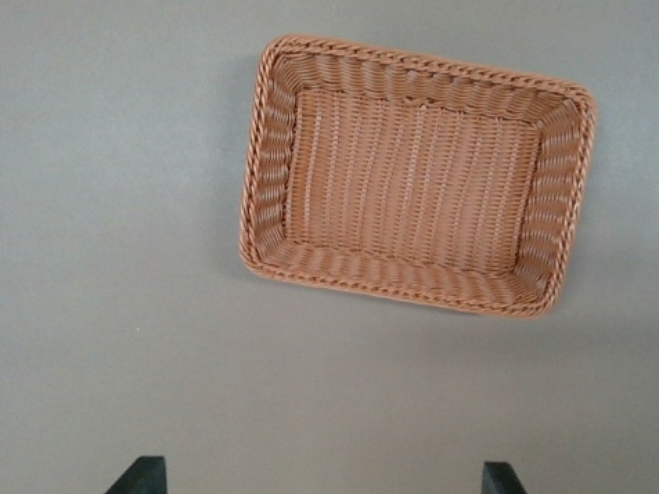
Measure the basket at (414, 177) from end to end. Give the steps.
Real size ≈ 30.7 cm
Edges: (249, 150), (579, 205)
Apparent size = √((579 − 249)² + (205 − 150)²) = 335 px
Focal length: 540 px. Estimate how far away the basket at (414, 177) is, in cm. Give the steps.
Depth = focal length × real size ÷ apparent size = 540 × 30.7 ÷ 335 = 49.5 cm
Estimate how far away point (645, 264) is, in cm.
56.6
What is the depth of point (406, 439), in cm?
59.8
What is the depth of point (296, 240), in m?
0.56
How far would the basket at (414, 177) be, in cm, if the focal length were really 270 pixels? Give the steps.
Depth = focal length × real size ÷ apparent size = 270 × 30.7 ÷ 335 = 24.7 cm
